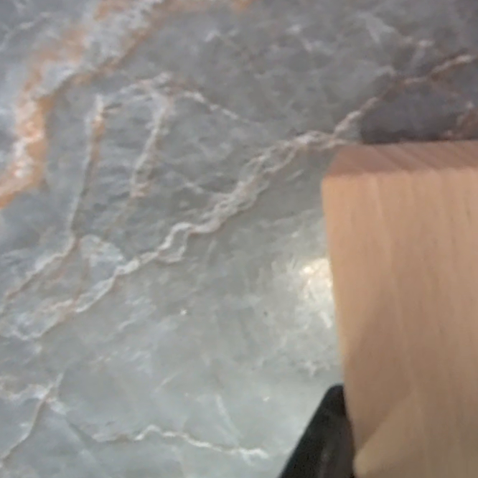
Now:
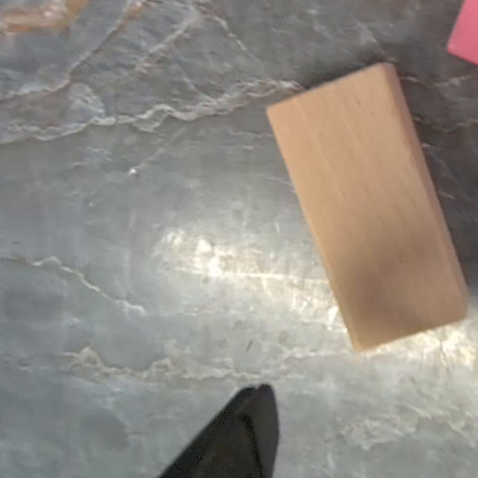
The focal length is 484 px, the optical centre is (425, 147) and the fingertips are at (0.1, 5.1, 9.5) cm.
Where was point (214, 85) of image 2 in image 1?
[222, 177]
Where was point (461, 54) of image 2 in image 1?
out of view
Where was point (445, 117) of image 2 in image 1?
out of view
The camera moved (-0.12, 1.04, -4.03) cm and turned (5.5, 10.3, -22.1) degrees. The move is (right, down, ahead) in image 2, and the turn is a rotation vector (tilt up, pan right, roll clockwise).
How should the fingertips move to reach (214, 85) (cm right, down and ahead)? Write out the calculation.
Match in image 1: (222, 177)
Lens distortion: small
With the camera's turn undone = (222, 177) rotated by (-5.5, -10.3, 22.1) degrees = (106, 123)
Parallax in x = 106 - 214 = -108 px
Pixels from centre = 106 - 425 = -319 px
Depth = (focal length · move right - pixels from centre · move ahead) / parallax = (484 · (-0.12) - (-319) · (-4.03)) / (-108) = (-58.08 - 1285.57) / (-108) = -1343.65 / (-108) = 12.4 cm
Right of the camera = (x - centre x) · depth / focal length = (214 - 425) · 12.4 / 484 = -5.4 cm
Down from the camera = (y - centre y) · depth / focal length = (85 - 147) · 12.4 / 484 = -1.6 cm
Offset = (right, down, depth) - fingertips = (-5.4, -1.6, 12.4) - (0.1, 5.1, 9.5) = (-5.5, -6.7, 2.9) cm
Would the fingertips close on that exact spot? no
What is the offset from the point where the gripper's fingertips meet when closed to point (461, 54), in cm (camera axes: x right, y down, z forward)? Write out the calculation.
Match in image 1: out of view, so can't triangulate
Depth by eye ≈ 10.5 cm
Right of the camera = (x - centre x) · depth / focal length = (461 - 425) · 10.5 / 484 = 0.8 cm
Down from the camera = (y - centre y) · depth / focal length = (54 - 147) · 10.5 / 484 = -2.0 cm
Offset = (right, down, depth) - fingertips = (0.8, -2.0, 10.5) - (0.1, 5.1, 9.5) = (0.7, -7.1, 1.0) cm
Would the fingertips close on that exact spot? no
